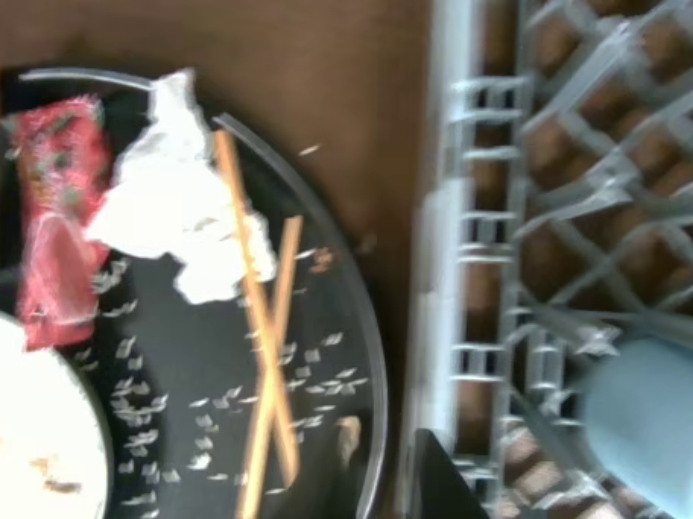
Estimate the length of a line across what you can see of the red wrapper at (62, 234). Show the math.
Physical size ≈ 13.9 cm
Edge pixels: (60, 102), (65, 345)
Size in pixels = √((65 − 60)² + (345 − 102)²) = 243 px
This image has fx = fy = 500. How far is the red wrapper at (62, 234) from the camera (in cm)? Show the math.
Depth = focal length × physical size / size in pixels = 500 × 13.9 / 243 = 28.6 cm
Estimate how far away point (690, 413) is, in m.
0.177
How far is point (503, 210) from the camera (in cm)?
25.9
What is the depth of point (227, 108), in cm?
28.6
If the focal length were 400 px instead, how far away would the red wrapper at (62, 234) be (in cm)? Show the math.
Depth = focal length × physical size / size in pixels = 400 × 13.9 / 243 = 22.9 cm
